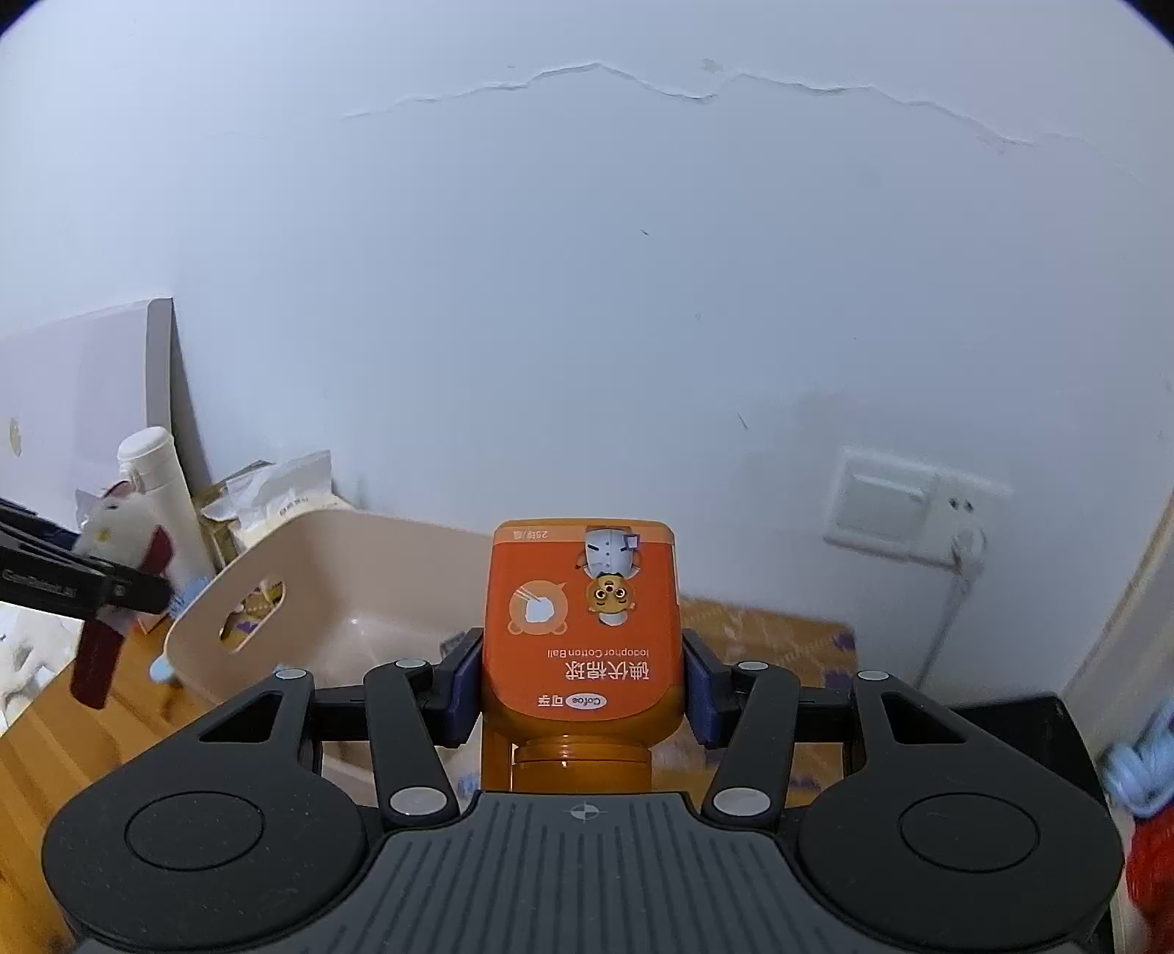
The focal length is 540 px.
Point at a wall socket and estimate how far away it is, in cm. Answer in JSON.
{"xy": [903, 514], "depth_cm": 41.9}
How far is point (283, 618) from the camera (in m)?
0.377
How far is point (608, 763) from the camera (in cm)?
10.0
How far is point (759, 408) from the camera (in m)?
0.429
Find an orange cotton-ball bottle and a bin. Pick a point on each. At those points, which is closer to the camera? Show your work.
Orange cotton-ball bottle: pixel (584, 624), depth ≈ 11.0 cm
Bin: pixel (309, 566), depth ≈ 40.3 cm
Depths: 11.0 < 40.3
Closer to the camera: orange cotton-ball bottle
